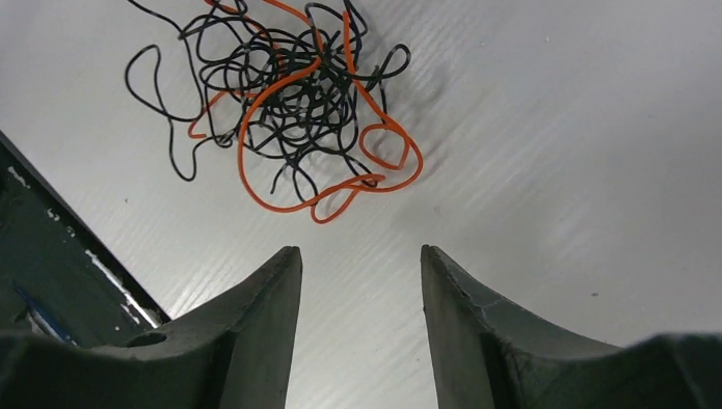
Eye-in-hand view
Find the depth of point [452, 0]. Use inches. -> 6.8 inches
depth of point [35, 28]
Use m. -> 0.240 meters
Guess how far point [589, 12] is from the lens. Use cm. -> 16.0 centimeters
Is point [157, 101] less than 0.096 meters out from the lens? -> nope
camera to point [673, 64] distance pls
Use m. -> 0.155 meters
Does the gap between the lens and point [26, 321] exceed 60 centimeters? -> nope
